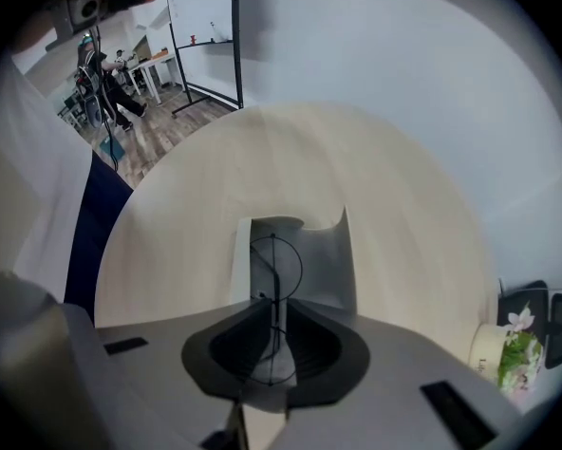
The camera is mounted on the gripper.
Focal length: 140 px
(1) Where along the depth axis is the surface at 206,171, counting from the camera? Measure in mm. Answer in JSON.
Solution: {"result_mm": 163}
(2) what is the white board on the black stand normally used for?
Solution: it's for writing or drawing on with markers.
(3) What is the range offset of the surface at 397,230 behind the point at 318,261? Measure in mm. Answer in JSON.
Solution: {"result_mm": 28}
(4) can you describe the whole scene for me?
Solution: a gripper reaches over a light wooden round table, with a grey curved piece holding a thin black wire-like item between its jaws. there's a pot with pink and white flowers on the right, next to a pale wall. in the upper left, a person sits in the background near a whiteboard on a black stand.
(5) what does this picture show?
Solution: a wide-angle view from a gripper over a round wooden table in a room, with a flower pot off to the side and someone in the background.
